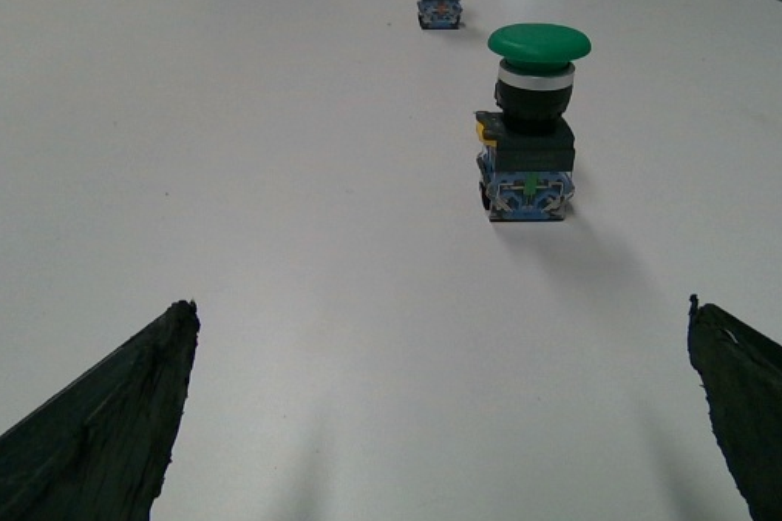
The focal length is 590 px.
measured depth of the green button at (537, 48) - 21 cm
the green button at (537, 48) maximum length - 4 cm
